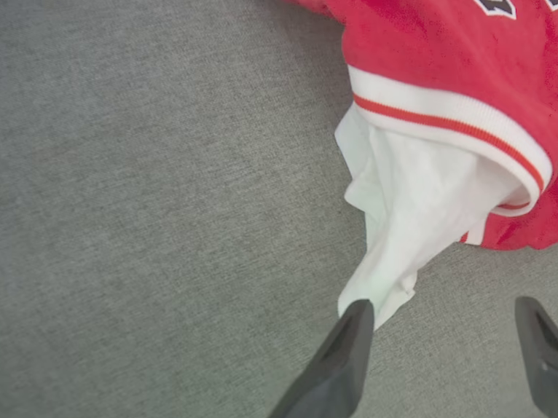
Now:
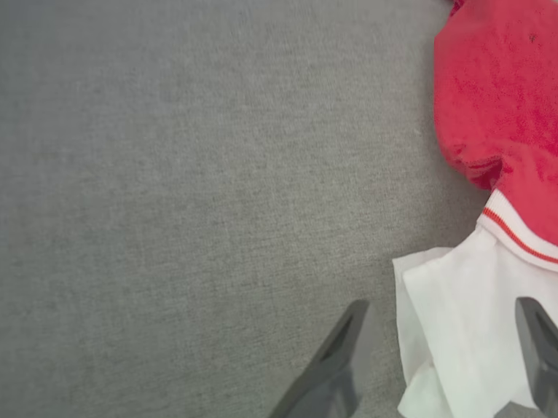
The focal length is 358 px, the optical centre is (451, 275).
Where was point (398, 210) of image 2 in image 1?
[158, 103]
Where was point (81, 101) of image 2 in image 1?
out of view
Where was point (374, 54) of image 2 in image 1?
out of view
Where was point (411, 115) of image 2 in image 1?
out of view
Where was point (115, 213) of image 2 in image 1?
out of view
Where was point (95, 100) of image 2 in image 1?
out of view
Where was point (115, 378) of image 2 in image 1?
out of view
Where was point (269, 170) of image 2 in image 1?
out of view
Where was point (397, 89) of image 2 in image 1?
out of view
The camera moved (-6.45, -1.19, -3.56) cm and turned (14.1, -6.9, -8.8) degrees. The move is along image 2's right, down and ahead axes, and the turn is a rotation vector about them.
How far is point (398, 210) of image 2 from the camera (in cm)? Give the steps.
Same point in image 1: (158, 103)
Lens distortion: too large to triangulate
Estimated depth ≈ 21.0 cm
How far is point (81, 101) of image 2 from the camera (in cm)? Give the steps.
Same point in image 1: out of view, so can't triangulate
Estimated depth ≈ 17.7 cm
